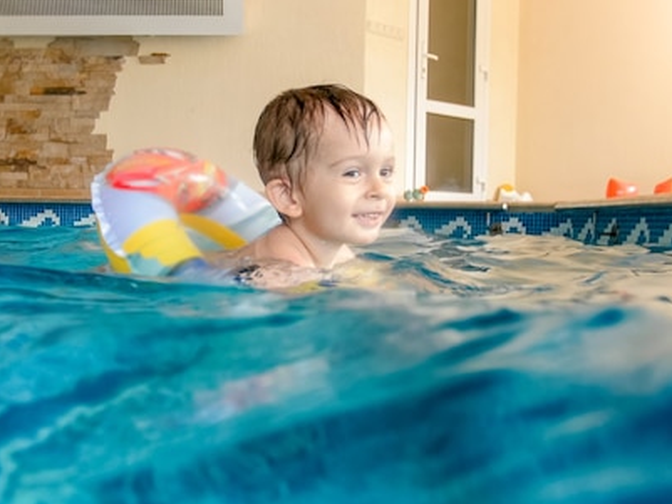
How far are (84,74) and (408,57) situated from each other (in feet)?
9.04

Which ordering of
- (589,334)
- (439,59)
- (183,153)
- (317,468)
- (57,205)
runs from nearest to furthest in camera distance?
1. (317,468)
2. (589,334)
3. (183,153)
4. (57,205)
5. (439,59)

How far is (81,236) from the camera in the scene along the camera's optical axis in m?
4.06

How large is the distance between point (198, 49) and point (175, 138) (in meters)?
0.76

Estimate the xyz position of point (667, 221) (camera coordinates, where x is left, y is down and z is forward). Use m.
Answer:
(-1.49, -0.14, 3.74)

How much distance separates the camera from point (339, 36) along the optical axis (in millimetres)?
6543

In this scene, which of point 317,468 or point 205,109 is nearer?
point 317,468

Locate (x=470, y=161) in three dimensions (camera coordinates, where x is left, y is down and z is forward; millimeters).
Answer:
(-1300, -881, 7954)

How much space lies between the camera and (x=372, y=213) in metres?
2.02

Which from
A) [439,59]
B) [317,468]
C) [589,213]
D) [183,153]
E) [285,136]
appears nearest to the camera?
[317,468]

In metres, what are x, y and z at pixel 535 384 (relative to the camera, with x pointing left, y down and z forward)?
(-0.18, 0.12, 0.75)

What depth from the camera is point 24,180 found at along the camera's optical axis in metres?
6.71

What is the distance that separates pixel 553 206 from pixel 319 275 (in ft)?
11.2

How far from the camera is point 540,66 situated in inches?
325

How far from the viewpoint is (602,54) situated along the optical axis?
314 inches

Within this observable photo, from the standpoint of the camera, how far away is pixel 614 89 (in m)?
7.91

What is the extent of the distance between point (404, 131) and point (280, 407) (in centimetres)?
641

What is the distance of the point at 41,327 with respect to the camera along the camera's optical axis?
41.2 inches

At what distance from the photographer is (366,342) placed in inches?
37.4

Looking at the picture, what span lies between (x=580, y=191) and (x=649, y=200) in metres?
4.58

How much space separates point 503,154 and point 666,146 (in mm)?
1507

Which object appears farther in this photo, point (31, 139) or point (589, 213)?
point (31, 139)
